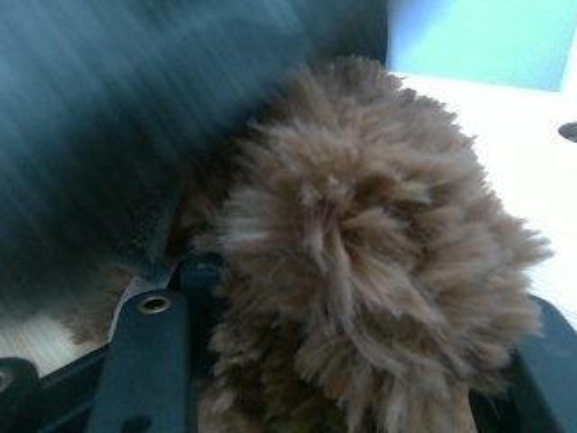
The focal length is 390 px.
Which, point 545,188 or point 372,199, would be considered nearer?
point 372,199

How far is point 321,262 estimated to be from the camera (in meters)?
0.065

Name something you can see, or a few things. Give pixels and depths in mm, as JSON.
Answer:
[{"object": "brown plush", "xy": [368, 244], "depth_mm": 66}]

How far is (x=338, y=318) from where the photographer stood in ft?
0.209

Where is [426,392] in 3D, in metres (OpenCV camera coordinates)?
(0.022, 0.028, 0.063)

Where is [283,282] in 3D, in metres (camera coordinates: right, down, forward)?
(-0.001, 0.011, 0.068)

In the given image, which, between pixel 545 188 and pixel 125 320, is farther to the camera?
pixel 545 188

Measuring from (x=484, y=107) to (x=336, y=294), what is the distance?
0.369 m

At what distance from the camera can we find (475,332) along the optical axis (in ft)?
0.206

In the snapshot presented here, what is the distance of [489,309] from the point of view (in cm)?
6.3

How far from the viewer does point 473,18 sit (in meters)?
1.490

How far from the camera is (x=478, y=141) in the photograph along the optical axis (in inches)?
12.36

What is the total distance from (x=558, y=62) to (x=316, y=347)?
1.757m

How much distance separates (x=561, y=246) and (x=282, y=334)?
0.656 feet

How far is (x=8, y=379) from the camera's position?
0.057 m

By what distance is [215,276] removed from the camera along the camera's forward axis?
77mm

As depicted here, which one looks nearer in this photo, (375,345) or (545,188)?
(375,345)

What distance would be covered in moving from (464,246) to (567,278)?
165 millimetres
